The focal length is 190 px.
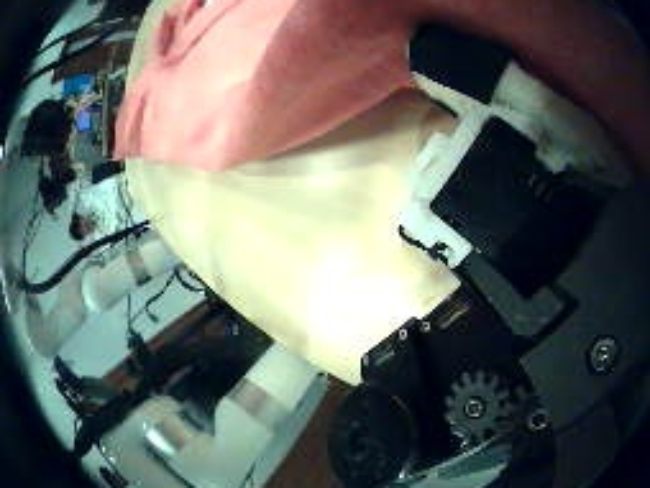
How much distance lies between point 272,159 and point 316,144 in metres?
0.045

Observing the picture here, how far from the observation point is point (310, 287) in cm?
19.6

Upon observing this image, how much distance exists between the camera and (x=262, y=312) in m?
0.279

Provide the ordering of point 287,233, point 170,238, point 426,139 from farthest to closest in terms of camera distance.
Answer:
point 170,238 → point 287,233 → point 426,139

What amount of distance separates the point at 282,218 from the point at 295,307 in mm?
113

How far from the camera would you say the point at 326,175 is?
134 millimetres

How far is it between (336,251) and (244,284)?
17.5 cm

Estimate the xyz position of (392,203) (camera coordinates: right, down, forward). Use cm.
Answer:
(4.4, -2.7, 12.0)

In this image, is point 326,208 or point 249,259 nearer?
point 326,208

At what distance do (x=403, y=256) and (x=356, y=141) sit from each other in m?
0.086

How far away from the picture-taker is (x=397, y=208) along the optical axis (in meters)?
0.120

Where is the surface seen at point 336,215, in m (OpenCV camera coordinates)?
(0.009, -0.021, 0.145)

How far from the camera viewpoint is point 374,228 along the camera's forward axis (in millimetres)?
134

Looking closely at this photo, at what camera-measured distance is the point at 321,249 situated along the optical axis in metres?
0.167

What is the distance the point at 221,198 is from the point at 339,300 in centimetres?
17.5

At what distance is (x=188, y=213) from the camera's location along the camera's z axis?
27.5 cm

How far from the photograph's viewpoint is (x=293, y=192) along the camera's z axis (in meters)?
0.155

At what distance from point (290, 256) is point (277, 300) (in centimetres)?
8.1

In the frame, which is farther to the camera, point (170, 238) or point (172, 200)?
point (170, 238)

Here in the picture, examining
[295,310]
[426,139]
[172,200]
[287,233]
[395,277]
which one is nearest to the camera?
[426,139]

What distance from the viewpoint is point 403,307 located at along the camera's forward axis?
152mm

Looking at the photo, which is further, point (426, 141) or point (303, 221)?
point (303, 221)

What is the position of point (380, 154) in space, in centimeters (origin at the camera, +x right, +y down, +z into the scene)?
(3.4, -5.6, 11.0)
